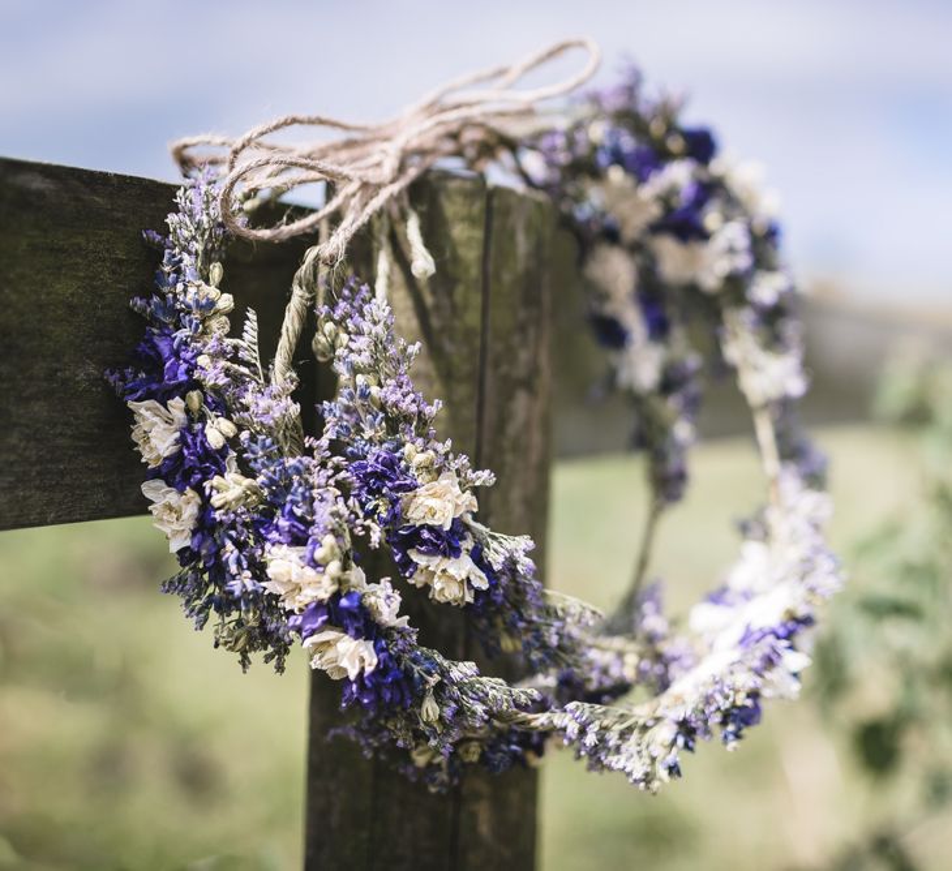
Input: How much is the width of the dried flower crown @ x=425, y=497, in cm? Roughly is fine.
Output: 19 cm
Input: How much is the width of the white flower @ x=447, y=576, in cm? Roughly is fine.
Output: 2 cm
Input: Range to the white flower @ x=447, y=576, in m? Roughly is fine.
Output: 0.36 m
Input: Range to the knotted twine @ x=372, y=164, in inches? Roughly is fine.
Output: 16 in
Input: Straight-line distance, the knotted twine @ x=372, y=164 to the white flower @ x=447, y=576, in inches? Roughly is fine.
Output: 5 in
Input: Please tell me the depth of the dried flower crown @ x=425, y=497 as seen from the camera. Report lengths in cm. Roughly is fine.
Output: 36 cm
